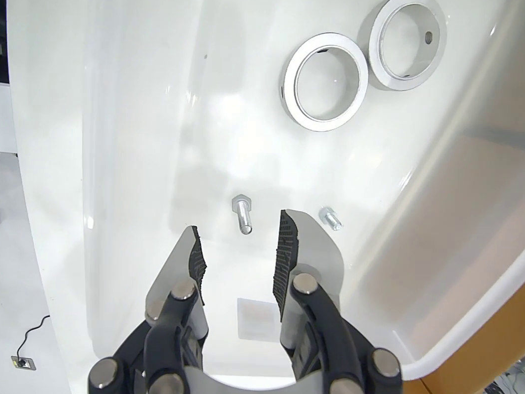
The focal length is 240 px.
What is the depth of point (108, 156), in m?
0.153
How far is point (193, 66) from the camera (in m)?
0.133
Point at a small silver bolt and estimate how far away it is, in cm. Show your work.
Position in the image: (242, 214)
Endpoints: (241, 194), (242, 233)
Size in pixels = √((242 - 241)² + (233 - 194)²) = 39 px
Real size ≈ 2.8 cm
Depth = focal length · real size / size in pixels = 240 · 2.8 / 39 = 17.2 cm
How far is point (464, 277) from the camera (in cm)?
13.5
